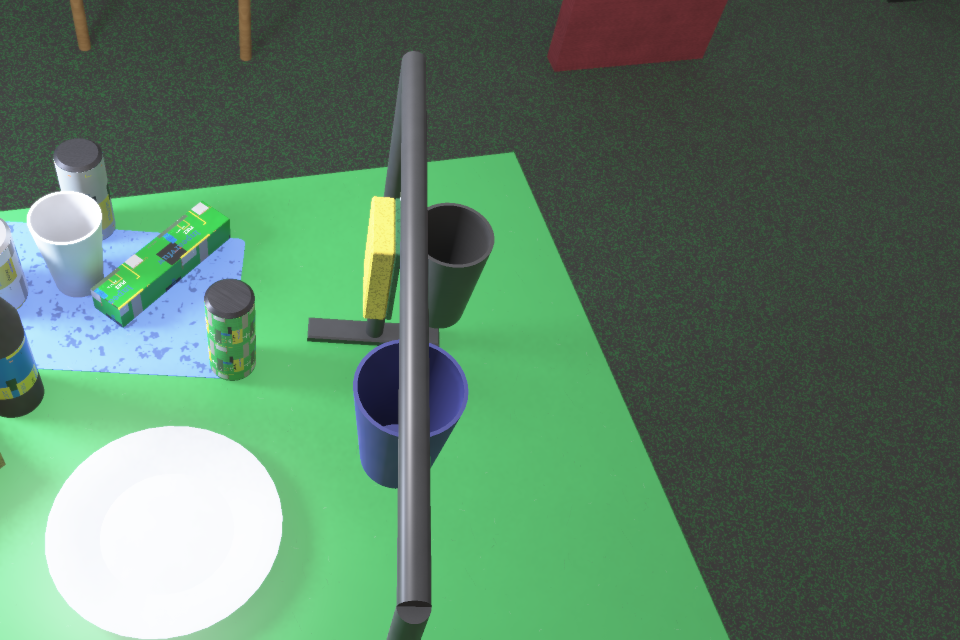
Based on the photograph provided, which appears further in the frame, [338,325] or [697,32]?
[697,32]

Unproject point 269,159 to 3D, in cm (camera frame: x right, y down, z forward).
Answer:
(-48.8, -37.2, 235.7)

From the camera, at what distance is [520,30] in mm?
2778

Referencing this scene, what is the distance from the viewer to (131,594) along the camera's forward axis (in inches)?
40.04

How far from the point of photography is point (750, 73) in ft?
9.31

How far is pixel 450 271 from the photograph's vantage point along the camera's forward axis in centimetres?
80.3

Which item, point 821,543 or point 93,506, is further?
point 821,543

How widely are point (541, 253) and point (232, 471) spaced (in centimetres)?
51.0

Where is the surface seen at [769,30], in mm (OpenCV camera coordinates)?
(844, -844, 2968)

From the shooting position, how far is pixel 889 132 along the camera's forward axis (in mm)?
2791

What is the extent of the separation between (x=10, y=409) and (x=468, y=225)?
1.910ft

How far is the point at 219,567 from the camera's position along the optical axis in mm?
1049

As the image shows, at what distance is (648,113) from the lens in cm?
267.0

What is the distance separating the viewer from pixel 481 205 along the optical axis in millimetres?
1404

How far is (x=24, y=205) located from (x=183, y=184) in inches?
13.02

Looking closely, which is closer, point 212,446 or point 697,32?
point 212,446

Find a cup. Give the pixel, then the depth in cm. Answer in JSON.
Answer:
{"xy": [384, 407], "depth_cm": 79.1}

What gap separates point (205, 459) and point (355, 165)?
138.3 centimetres
